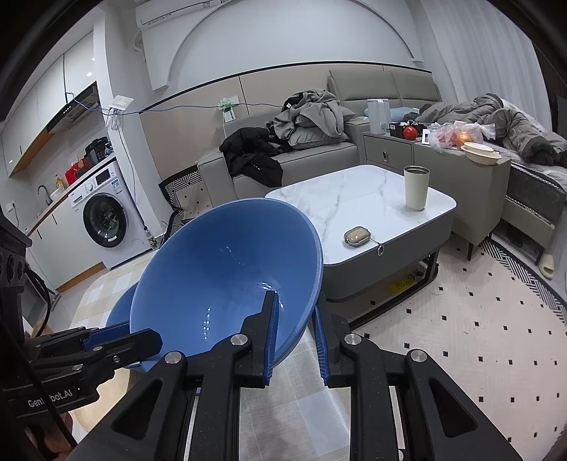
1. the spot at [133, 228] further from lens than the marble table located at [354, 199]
yes
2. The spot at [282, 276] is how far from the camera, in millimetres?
195 mm
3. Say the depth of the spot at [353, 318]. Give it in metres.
0.839 m
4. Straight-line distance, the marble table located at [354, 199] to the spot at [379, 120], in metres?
0.763 m
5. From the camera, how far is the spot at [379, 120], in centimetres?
116.2 cm
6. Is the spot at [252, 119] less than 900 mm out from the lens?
no
